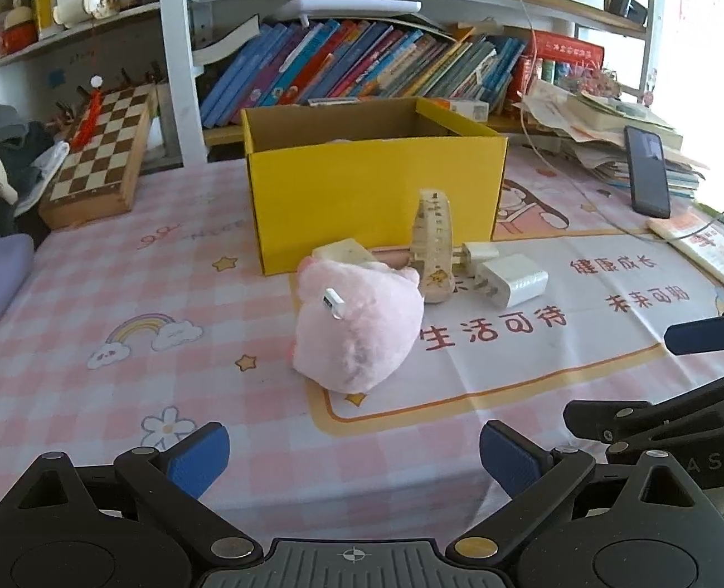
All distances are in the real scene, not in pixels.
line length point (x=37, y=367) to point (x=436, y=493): 0.33 meters
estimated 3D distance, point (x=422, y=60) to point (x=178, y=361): 0.69 meters
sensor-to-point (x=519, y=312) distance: 0.33 meters
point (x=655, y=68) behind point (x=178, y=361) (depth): 0.36 meters
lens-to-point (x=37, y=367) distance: 0.27 meters
